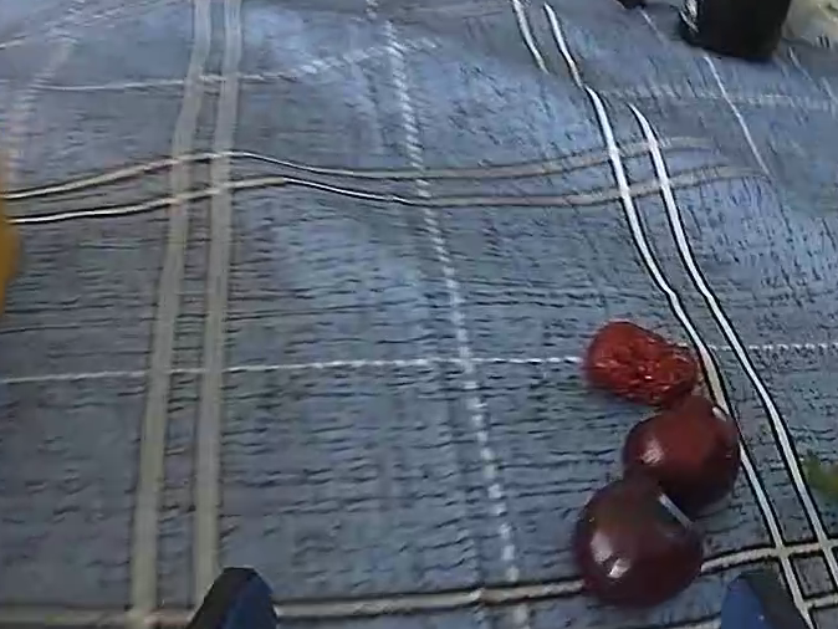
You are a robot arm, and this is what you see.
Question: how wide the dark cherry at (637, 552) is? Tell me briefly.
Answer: I'd put it at 2.5 cm.

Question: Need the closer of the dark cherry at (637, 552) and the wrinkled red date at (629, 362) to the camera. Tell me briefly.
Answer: It looks like the dark cherry is nearer.

